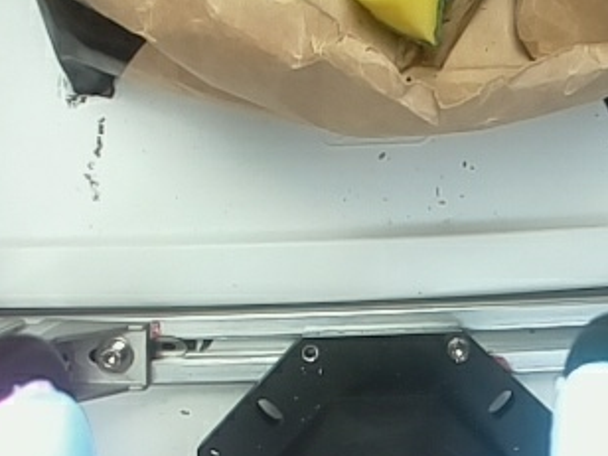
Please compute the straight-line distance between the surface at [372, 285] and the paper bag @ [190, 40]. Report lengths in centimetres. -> 15.0 cm
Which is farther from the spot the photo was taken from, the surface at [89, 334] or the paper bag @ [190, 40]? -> the surface at [89, 334]
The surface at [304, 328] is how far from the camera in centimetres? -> 28.6 cm
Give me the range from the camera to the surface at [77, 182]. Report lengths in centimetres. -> 28.8 cm
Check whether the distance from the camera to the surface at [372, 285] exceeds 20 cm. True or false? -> true
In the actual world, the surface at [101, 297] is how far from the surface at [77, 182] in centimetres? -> 5.2 cm
